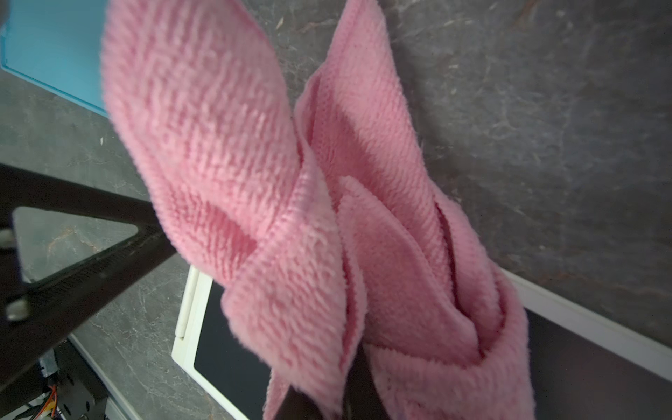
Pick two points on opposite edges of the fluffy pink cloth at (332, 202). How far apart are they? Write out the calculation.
Physical span ≈ 7.9 cm
Endpoints: (199, 267), (422, 160)
Span in pixels = √((422 - 199)² + (267 - 160)²) = 247 px
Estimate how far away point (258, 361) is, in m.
0.141
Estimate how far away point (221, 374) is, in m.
0.154
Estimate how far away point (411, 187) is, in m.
0.086
